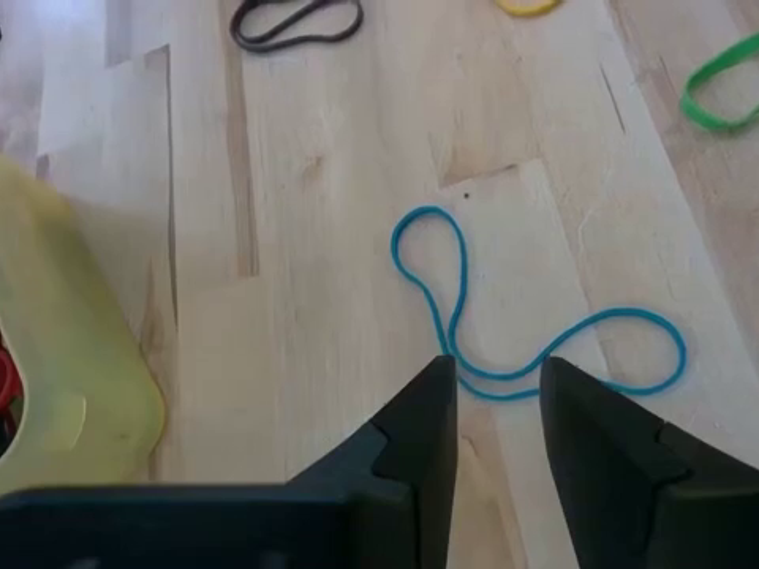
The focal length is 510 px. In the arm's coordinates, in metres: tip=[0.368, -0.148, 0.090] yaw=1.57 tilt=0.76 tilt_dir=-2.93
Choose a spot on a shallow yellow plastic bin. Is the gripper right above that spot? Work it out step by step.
Shallow yellow plastic bin: at (92, 419)
Where the gripper would land: (527, 426)
Error right in the image ≈ -0.147 m
Error up in the image ≈ 0.002 m
Image right, in the arm's axes = (cos(yaw), sin(yaw)) = (cos(1.57), sin(1.57)) = (0.001, 1.000)
Image up, in the arm's axes = (-sin(yaw), cos(yaw)) = (-1.000, 0.001)
Move = error right * image right + error up * image up = -0.147 * (0.001, 1.000) + 0.002 * (-1.000, 0.001) = (-0.002, -0.147) m
New position = tip + move = (0.368, -0.148) + (-0.002, -0.147) = (0.366, -0.295) m
Length of the move = sqrt((-0.002)^2 + (-0.147)^2) = 0.147 m
Lined up (within 0.02 m)? 0.147 >= 0.02, so no
